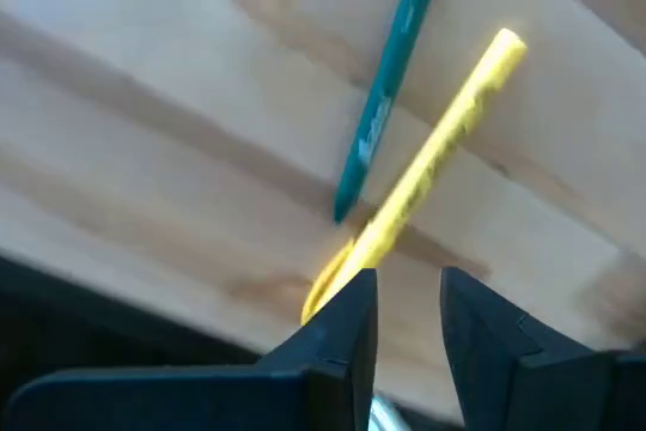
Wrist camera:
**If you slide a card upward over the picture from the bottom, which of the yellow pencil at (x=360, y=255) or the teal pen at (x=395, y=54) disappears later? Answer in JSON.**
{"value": "the teal pen"}

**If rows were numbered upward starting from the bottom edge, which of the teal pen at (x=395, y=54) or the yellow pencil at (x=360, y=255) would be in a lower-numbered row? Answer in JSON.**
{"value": "the yellow pencil"}

